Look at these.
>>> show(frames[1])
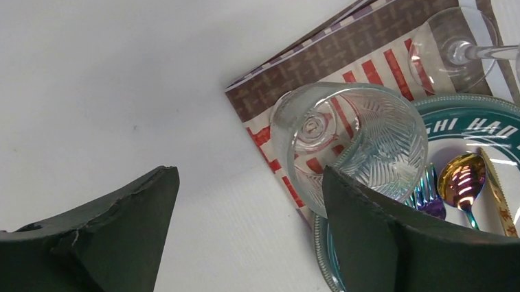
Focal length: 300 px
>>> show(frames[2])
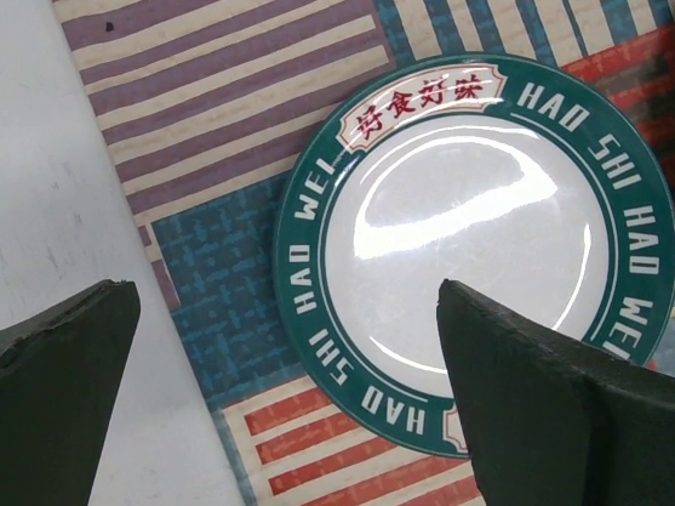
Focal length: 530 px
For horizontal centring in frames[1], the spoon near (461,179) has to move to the left.
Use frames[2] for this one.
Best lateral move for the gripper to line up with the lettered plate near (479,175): right.
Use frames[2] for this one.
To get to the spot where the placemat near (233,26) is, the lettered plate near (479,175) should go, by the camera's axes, 0.13 m to the left, 0.08 m up and 0.00 m forward.
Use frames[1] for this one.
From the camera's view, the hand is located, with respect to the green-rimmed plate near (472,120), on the left.
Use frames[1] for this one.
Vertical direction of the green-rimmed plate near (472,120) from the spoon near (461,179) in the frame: up
